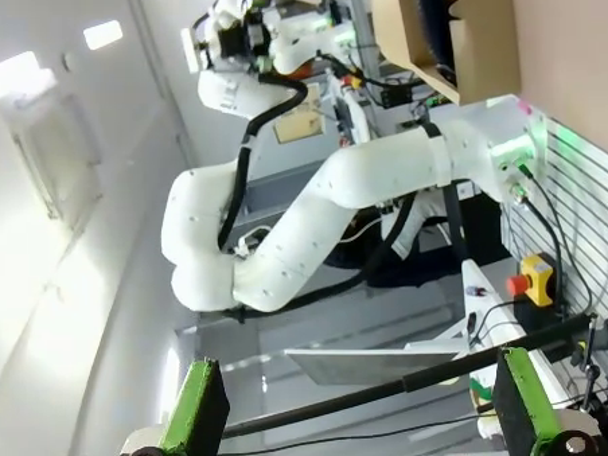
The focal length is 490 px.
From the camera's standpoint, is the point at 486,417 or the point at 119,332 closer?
the point at 486,417

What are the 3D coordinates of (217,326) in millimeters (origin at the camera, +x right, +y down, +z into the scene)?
(-769, 859, 4214)

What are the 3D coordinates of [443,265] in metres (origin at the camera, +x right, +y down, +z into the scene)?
(0.874, 0.235, 2.989)

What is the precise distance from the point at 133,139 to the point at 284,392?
2607 millimetres

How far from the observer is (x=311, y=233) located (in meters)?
0.83

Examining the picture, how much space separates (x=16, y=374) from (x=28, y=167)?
3.882 feet

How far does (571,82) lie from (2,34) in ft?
10.03

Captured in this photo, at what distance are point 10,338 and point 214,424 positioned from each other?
229.0cm

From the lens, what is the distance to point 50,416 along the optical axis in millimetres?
2025

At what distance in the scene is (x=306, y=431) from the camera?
10.293ft

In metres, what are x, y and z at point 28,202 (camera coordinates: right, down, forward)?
(-1.515, -0.149, 2.405)

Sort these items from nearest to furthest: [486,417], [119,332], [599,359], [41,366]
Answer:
[599,359] → [486,417] → [41,366] → [119,332]

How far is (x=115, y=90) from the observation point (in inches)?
162.12

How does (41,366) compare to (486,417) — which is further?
(41,366)

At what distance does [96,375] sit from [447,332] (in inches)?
85.01

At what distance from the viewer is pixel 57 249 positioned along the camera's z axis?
257.6cm

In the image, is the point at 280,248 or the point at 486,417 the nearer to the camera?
the point at 280,248

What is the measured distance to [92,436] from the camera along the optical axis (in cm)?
230.5

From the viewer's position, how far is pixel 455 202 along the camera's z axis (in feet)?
7.49

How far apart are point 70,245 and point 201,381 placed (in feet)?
9.59

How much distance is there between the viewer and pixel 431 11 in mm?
533

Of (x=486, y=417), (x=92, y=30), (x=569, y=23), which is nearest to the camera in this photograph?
(x=569, y=23)

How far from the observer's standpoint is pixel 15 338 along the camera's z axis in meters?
1.97
